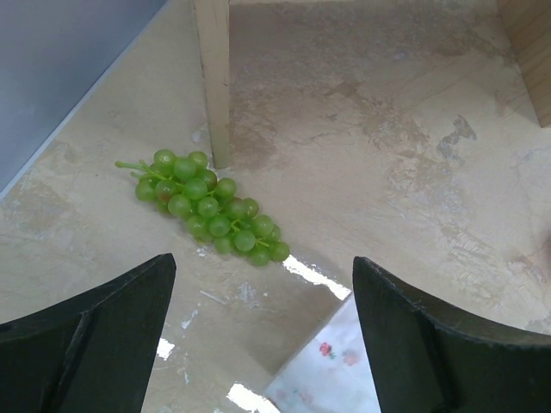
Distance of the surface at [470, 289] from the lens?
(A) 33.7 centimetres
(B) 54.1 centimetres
A
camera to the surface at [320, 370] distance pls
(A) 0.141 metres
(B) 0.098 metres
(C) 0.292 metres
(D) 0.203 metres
D
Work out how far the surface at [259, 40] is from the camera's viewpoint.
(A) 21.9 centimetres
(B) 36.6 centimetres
B
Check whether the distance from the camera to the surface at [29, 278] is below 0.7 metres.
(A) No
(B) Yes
B
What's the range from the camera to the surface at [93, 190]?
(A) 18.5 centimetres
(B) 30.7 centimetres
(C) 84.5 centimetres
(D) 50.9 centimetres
B
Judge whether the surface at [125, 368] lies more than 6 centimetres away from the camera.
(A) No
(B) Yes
B
